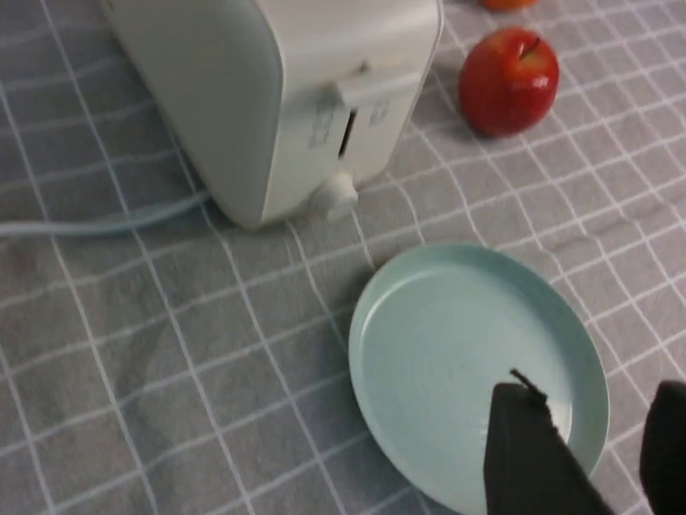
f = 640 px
1. Say the depth of the spot at [156, 174]. No need to be exact. Reply in plain English.
Estimated at 44cm.
2. Distance between the plate at pixel [453, 337] and the spot at [472, 135] please
No need to be exact. Reply in plain English.
Just about 21cm.
3. What's the range from the camera to the plate at pixel [453, 337]? No need to be exact. Reply in plain English.
Approximately 45cm.
